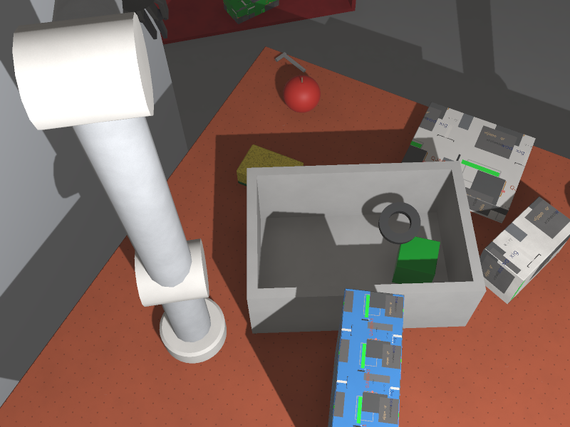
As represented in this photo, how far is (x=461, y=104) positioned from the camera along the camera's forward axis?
205.1 centimetres

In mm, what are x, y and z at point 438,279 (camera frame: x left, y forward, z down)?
(-224, 965, 96)

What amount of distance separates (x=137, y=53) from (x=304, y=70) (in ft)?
2.58

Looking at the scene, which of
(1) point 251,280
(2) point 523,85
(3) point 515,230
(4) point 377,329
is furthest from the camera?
(2) point 523,85

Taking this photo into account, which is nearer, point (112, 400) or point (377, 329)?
point (377, 329)

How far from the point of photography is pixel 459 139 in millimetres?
1053

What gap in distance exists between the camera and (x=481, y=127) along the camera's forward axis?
106.5 centimetres

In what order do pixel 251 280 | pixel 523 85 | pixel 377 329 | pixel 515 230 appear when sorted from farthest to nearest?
pixel 523 85 → pixel 515 230 → pixel 251 280 → pixel 377 329

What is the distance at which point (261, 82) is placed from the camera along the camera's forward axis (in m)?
1.17

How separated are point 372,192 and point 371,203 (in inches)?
1.17

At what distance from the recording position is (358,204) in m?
1.00

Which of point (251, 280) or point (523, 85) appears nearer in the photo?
point (251, 280)

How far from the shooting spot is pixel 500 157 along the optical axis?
3.389 ft

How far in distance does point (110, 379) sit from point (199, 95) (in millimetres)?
1329

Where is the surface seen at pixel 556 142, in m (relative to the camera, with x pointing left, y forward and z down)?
(-0.810, 1.969, -0.211)

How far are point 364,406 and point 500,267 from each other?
348 millimetres

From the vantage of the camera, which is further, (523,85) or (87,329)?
(523,85)

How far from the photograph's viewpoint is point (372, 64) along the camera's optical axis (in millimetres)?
2143

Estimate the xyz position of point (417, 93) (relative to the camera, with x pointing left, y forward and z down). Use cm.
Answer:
(-41.5, 207.6, -37.7)

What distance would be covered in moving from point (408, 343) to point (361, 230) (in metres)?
0.19

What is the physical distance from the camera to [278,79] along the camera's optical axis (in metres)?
1.17

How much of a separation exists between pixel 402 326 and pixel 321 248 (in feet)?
1.02

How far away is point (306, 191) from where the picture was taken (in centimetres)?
96.1
